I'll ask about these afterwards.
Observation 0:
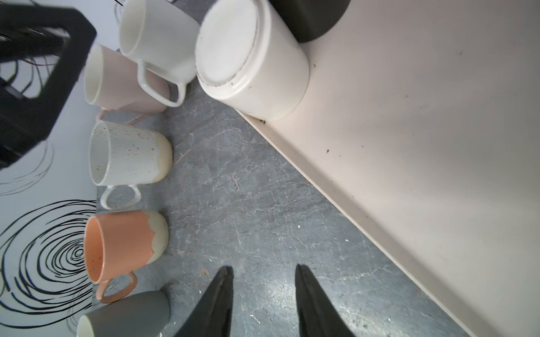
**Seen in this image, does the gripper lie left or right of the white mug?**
right

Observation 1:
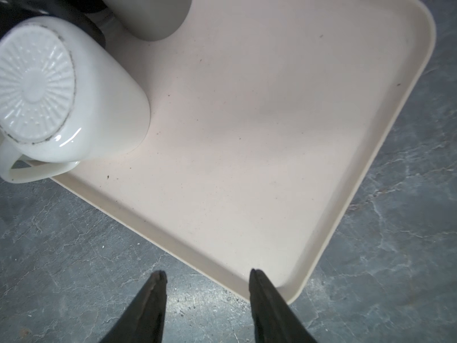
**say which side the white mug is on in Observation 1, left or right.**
left

